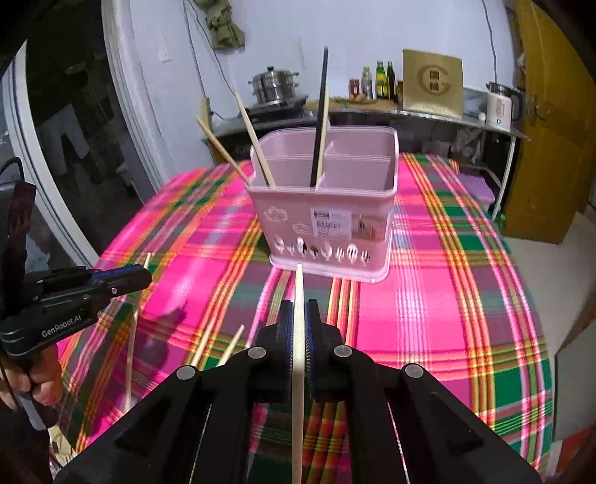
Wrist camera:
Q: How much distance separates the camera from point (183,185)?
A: Around 0.560 metres
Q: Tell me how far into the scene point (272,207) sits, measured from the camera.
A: Around 0.224 metres
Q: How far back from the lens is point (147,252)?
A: Around 0.361 metres
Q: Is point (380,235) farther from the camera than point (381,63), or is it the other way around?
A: Point (381,63)
